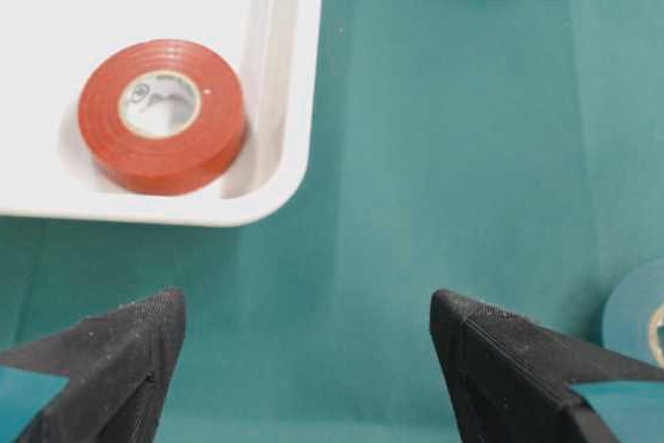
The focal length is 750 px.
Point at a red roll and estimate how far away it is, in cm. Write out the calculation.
Pixel: (161, 107)
Edge pixels: (79, 127), (243, 108)
Size in pixels = sqrt((243 - 79)^2 + (127 - 108)^2) = 165 px
Real size: about 7.1 cm
Depth = focal length * real size / size in pixels = 750 * 7.1 / 165 = 32.3 cm
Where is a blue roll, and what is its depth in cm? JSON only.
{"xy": [643, 302], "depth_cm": 28.6}
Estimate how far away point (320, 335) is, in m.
0.30
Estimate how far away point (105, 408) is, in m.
0.11
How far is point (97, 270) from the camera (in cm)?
31.8
